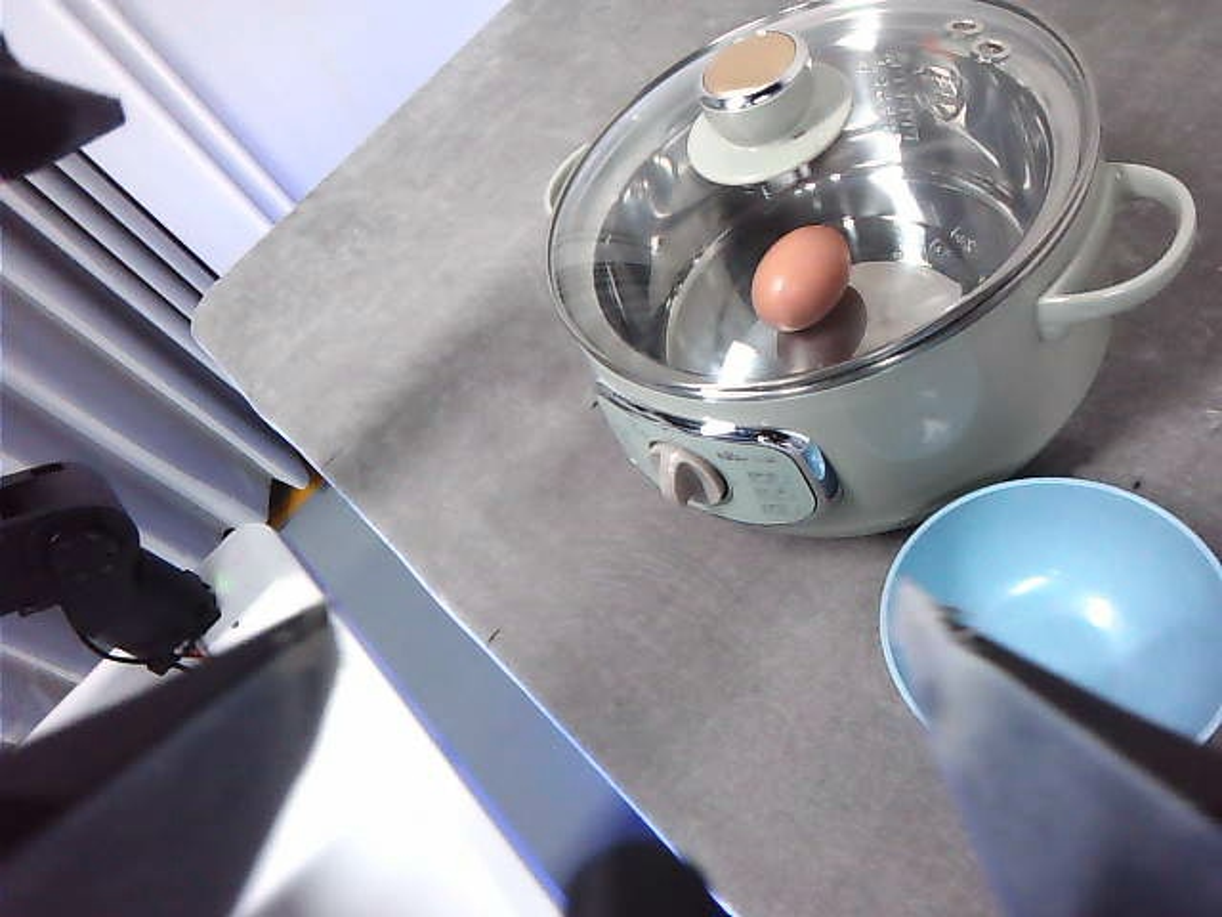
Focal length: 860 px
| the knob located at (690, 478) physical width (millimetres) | 33 |
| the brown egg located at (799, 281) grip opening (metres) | 0.055 |
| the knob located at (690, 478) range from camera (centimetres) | 37.8 |
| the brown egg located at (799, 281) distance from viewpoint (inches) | 16.4 |
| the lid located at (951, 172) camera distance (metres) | 0.428 |
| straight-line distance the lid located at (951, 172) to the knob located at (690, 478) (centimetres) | 20.7 |
